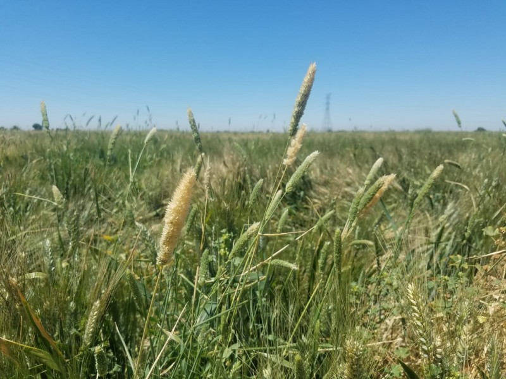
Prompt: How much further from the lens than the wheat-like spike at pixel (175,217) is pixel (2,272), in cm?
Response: 10.4 cm

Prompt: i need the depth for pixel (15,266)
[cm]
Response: 51.1 cm

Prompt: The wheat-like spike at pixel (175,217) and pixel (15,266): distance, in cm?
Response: 23.7 cm

